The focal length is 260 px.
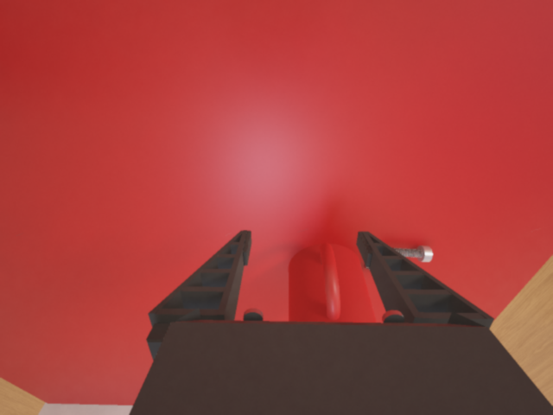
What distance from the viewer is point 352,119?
18.1 centimetres

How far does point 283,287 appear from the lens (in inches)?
11.96

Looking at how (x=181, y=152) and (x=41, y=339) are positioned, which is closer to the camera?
(x=181, y=152)

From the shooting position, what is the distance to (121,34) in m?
0.155

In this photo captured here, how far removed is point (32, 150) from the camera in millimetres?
204

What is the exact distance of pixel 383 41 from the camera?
15.3 cm

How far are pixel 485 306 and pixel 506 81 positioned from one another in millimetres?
270

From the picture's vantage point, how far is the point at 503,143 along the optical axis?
7.42 inches

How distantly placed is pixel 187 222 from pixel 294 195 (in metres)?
0.103

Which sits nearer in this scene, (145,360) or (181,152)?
(181,152)

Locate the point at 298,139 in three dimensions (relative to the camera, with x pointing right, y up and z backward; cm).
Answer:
(1.6, 4.9, -19.2)

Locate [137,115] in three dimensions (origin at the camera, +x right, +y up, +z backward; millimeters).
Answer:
(-97, 64, -184)

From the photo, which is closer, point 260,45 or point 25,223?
point 260,45

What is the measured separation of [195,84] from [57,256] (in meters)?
0.251

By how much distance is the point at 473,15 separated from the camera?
0.144m

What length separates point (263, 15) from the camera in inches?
5.79

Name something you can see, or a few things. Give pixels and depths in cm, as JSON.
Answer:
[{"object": "bolt", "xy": [418, 252], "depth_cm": 24.7}, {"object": "mug", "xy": [313, 286], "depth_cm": 22.4}]

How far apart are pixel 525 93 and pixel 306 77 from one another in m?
0.140
